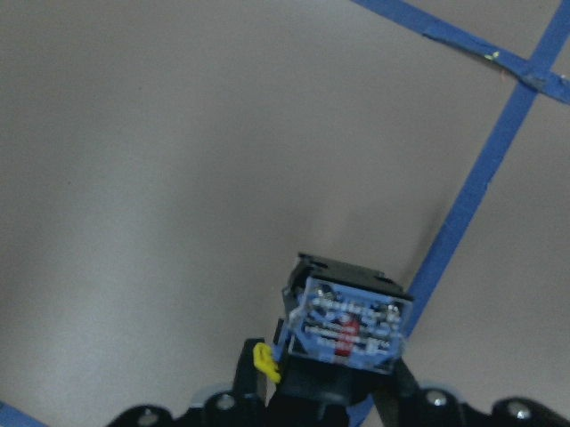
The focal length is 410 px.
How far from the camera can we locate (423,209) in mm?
183

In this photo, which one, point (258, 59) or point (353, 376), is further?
point (258, 59)

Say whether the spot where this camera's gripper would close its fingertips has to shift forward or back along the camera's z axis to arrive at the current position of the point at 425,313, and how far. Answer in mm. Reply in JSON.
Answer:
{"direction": "forward", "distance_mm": 22}

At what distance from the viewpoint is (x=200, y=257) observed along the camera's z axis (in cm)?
18.6

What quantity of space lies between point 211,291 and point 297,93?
0.10m

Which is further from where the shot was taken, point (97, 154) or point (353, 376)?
point (97, 154)

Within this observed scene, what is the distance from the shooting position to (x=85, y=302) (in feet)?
0.62

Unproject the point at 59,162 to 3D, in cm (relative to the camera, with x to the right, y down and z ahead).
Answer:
(-10.4, -2.4, 18.9)

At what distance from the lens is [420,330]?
18.2 cm

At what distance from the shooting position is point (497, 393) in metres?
0.18

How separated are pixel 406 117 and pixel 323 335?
0.11m

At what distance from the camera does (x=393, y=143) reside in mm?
184

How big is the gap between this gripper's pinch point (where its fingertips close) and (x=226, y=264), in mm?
58

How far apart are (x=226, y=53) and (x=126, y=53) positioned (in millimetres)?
46

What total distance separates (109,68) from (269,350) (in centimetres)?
14.4

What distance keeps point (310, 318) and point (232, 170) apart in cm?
8.5

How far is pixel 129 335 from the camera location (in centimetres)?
18.7

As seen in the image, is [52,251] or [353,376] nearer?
[353,376]

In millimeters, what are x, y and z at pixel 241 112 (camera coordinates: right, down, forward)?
(-20, -46, 187)

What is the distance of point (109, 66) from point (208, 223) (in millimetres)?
86

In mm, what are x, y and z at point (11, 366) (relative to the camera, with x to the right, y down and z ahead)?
(-126, 70, 189)

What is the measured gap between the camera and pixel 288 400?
12.7 centimetres

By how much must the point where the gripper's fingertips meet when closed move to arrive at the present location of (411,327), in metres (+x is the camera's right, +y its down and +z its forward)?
(0.043, -0.008, 0.022)

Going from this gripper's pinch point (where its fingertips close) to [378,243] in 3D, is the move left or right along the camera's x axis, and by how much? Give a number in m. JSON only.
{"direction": "right", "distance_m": 0.029}

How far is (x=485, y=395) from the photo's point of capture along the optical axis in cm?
18.1
